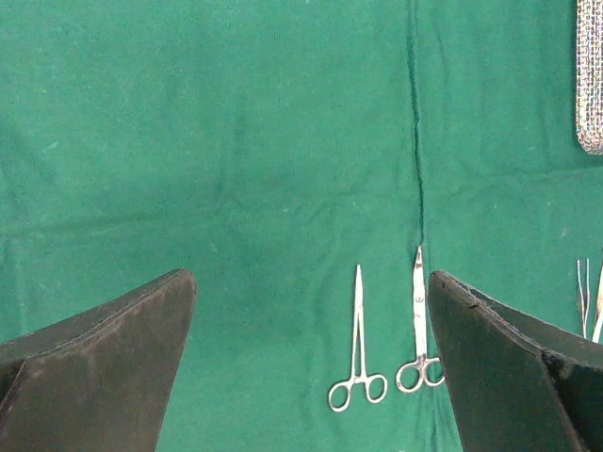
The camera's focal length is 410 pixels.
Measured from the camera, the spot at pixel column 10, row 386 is 65 mm away.
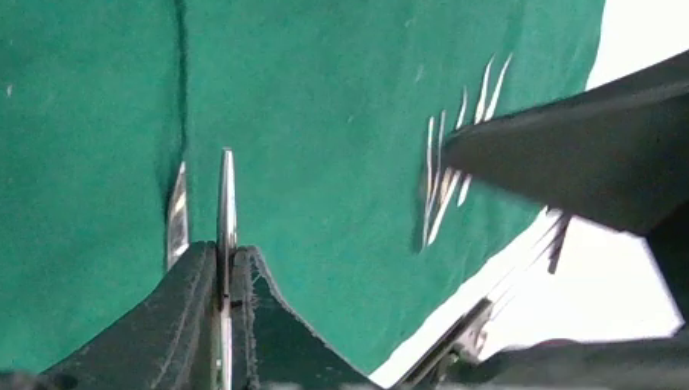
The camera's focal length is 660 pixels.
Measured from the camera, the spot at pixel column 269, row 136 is 285 mm away.
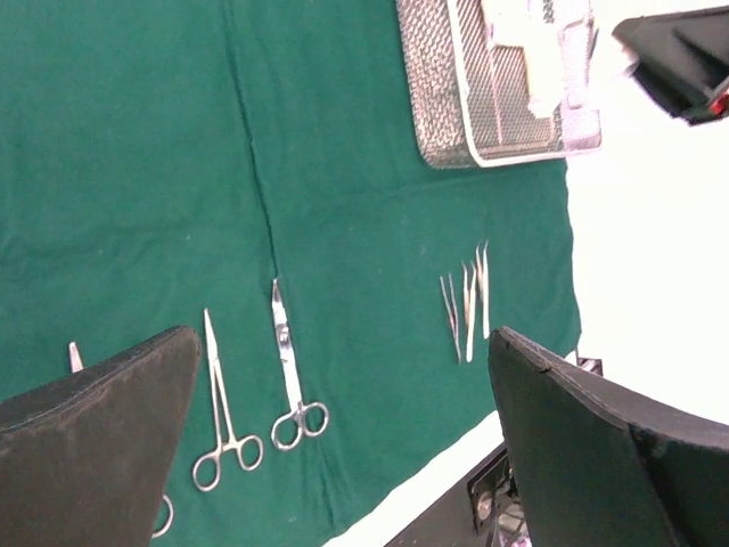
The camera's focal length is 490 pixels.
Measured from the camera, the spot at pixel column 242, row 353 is 366 mm away.
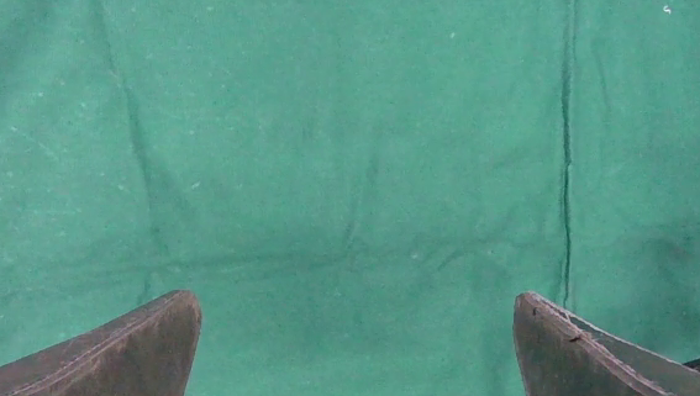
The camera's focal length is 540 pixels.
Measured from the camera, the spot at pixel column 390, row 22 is 367 mm away.
